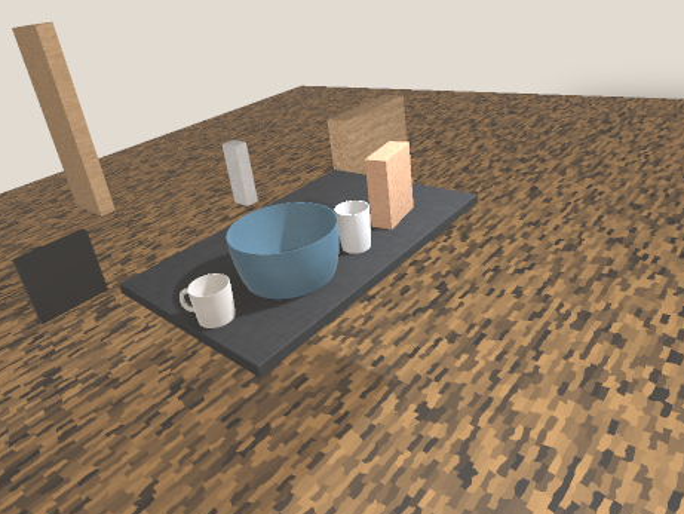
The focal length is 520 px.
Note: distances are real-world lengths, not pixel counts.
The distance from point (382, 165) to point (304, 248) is 32.7 cm.
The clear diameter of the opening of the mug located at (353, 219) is 7.5 cm.
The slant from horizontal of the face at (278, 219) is 86°.
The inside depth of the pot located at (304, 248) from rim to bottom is 11.4 cm.
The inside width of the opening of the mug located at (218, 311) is 8.0 cm.
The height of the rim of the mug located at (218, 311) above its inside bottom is 7.3 cm.
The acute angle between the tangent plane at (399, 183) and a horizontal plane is 90°.
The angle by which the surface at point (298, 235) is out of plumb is 13°.
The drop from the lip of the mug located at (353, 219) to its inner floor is 9.8 cm.
